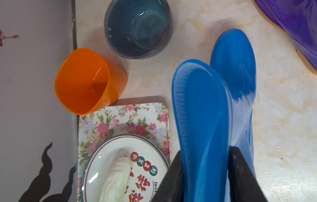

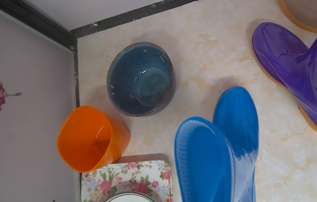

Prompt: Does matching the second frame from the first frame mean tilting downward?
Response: no

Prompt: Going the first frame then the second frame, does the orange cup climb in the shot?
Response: no

